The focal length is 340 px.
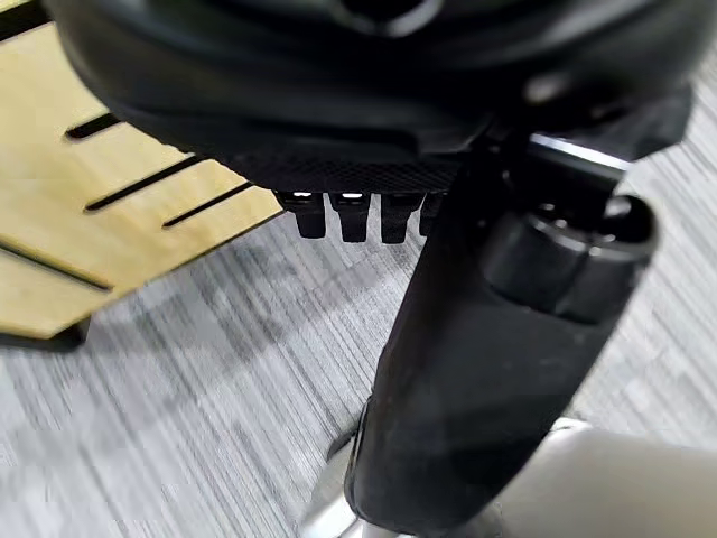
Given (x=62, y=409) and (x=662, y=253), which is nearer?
(x=62, y=409)

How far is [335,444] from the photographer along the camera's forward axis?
57.2cm

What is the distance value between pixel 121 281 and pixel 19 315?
0.123 meters

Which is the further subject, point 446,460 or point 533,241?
point 446,460

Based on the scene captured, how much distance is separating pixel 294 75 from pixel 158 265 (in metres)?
0.607

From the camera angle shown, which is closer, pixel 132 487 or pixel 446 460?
pixel 446 460

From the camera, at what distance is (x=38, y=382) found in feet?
1.791

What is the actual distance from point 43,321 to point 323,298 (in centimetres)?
41.4

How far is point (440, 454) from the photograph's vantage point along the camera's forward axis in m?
0.071

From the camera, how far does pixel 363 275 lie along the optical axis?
0.652 metres

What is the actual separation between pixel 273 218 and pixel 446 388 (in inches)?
25.46

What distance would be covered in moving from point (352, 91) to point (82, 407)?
0.724 m

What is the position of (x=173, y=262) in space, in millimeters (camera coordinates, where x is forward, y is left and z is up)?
(569, 342, 36)

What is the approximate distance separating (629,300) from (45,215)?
0.468 metres

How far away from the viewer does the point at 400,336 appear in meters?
0.068

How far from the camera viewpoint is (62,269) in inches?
16.39

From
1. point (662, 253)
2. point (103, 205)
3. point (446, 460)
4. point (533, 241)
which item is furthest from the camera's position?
point (662, 253)

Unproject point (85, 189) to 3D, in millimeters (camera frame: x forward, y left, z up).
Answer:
(336, 290, 94)

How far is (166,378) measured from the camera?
0.569m

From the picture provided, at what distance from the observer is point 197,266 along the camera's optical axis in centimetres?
61.7

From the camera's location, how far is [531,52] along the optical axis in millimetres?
40

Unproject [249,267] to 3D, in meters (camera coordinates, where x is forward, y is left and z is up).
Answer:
(0.629, 0.237, 0.031)

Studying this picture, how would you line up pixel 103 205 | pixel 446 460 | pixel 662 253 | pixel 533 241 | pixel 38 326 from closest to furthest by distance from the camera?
pixel 533 241, pixel 446 460, pixel 103 205, pixel 38 326, pixel 662 253
